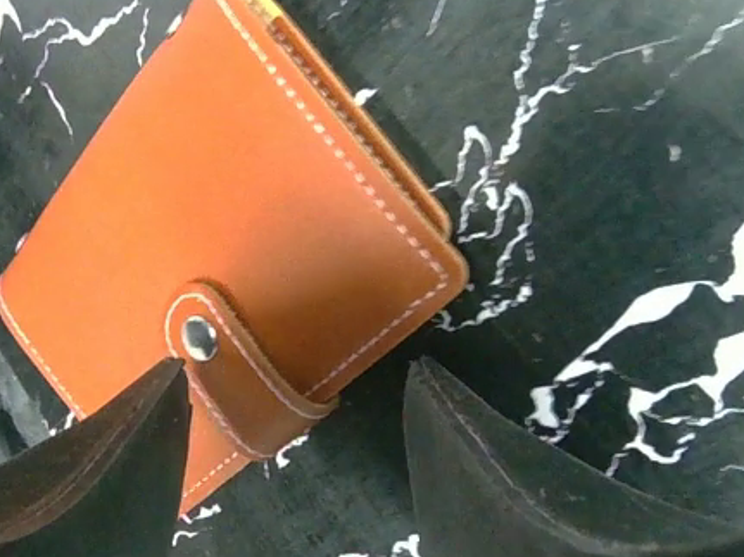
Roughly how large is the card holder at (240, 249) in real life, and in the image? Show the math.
Physical size ≈ 7.8 cm
Edge pixels: (100, 127), (343, 387)
Apparent size = √((343 − 100)² + (387 − 127)²) = 356 px
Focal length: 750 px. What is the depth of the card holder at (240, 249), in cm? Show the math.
Distance from the camera = focal length × physical size ÷ apparent size = 750 × 7.8 ÷ 356 = 16.4 cm
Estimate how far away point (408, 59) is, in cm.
14.2
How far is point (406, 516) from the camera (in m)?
0.160
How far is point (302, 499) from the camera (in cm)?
17.4
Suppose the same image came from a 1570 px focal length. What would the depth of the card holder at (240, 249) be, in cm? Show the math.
Distance from the camera = focal length × physical size ÷ apparent size = 1570 × 7.8 ÷ 356 = 34.4 cm
